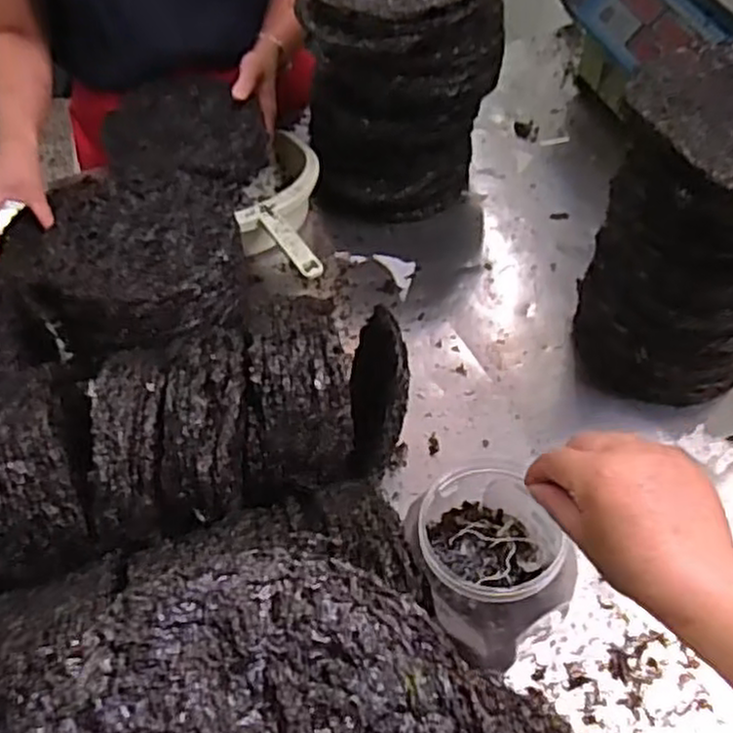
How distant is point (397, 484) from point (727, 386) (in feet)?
1.27

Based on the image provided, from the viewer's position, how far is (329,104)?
0.91m

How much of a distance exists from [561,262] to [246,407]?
1.624ft

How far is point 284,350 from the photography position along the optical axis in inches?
25.15

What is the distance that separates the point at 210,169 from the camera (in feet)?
2.90

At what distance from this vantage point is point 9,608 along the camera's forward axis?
1.783 feet

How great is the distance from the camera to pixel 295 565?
0.31 m

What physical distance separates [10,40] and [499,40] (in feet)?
2.09

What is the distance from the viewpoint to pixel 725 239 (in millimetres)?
625

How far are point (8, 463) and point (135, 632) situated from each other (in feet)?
1.17

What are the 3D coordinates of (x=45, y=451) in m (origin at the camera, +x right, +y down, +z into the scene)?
(-0.263, 0.074, 0.593)

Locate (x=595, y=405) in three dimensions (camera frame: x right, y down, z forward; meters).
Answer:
(0.255, 0.050, 0.822)

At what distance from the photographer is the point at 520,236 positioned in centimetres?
98.2

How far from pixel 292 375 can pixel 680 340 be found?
38.2cm

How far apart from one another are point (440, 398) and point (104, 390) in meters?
0.38

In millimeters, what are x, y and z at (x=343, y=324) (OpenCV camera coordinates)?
(-29, -46, 918)

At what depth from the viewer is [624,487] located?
378 millimetres

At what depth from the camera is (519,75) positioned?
1.16 meters

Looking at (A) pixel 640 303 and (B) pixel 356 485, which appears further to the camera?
(A) pixel 640 303
